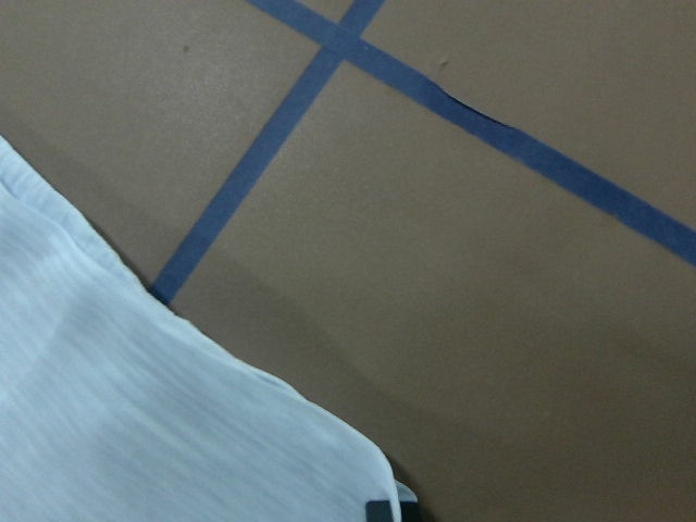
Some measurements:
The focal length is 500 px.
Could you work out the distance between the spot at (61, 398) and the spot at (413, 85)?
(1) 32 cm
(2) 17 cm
(2) 17 cm
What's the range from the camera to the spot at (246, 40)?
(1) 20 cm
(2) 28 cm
(1) 20 cm
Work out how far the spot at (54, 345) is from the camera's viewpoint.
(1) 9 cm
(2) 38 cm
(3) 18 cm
(3) 18 cm
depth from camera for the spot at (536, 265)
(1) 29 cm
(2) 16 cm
(2) 16 cm
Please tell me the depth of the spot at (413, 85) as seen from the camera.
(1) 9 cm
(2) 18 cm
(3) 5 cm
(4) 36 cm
(2) 18 cm
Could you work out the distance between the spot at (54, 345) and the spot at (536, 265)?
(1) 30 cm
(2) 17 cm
(2) 17 cm
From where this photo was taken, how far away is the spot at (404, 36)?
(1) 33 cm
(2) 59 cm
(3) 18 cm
(3) 18 cm
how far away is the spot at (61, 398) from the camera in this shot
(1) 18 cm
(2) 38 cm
(1) 18 cm
